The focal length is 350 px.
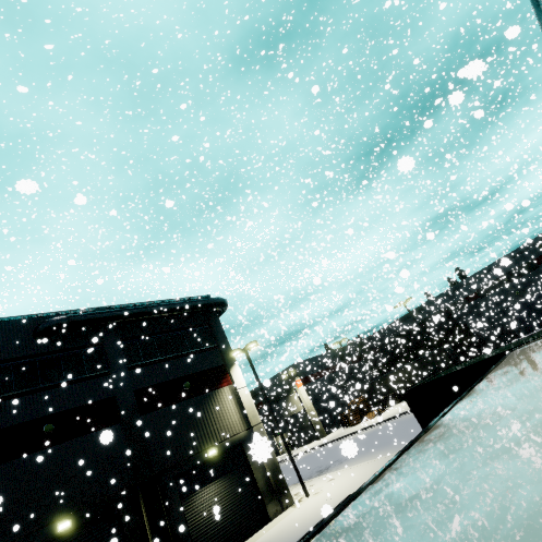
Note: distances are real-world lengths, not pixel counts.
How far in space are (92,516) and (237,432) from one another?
9188mm

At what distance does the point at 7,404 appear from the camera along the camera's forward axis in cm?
1650

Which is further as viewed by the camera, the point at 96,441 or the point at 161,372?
the point at 161,372

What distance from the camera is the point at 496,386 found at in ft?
14.5

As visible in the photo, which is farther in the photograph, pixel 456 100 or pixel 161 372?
pixel 161 372

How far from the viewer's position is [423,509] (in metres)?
2.07

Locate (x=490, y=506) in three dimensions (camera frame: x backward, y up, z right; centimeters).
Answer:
(-177, -107, 99)

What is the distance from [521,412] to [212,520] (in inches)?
853

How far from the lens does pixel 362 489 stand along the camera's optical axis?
292cm

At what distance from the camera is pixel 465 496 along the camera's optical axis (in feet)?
6.53

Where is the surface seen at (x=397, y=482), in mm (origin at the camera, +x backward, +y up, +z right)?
(-2739, -1517, 901)

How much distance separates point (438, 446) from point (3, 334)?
2156 cm

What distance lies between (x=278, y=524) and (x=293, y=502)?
9.75 feet

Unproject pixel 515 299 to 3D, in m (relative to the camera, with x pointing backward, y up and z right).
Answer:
(-55.73, -3.84, 36.38)

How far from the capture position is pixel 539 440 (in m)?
2.25

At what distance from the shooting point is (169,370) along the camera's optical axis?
894 inches

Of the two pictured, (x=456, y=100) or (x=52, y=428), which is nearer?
(x=456, y=100)

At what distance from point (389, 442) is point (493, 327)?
127 feet

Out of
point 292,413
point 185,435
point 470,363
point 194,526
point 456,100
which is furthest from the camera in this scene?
point 292,413

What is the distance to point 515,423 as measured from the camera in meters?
2.76

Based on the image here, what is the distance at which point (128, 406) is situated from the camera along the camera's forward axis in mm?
19745

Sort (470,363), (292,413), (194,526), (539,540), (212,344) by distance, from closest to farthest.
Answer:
(539,540)
(470,363)
(194,526)
(212,344)
(292,413)

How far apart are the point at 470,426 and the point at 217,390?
22531mm
